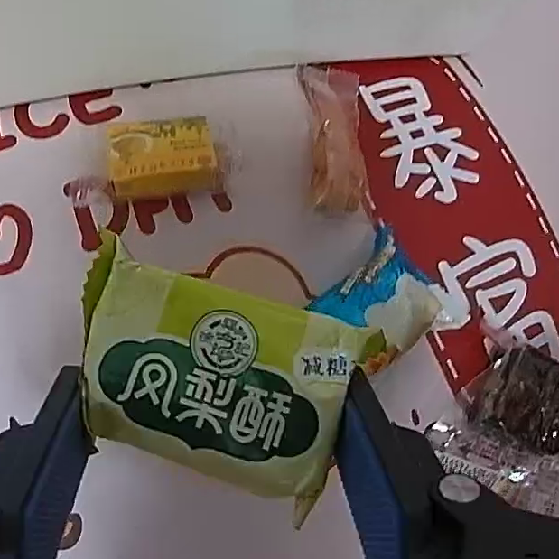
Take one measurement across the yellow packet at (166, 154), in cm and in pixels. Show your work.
Real size ≈ 3.1 cm
Edges: (164, 120), (169, 198)
Apparent size = √((169 − 164)² + (198 − 120)²) = 78 px
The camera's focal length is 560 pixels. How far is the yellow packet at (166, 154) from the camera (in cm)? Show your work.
Distance from the camera = focal length × real size ÷ apparent size = 560 × 3.1 ÷ 78 = 22.3 cm
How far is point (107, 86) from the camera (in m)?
0.24
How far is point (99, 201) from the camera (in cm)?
22.1
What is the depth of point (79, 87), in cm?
23.2
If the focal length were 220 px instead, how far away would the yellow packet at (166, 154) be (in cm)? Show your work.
Distance from the camera = focal length × real size ÷ apparent size = 220 × 3.1 ÷ 78 = 8.7 cm
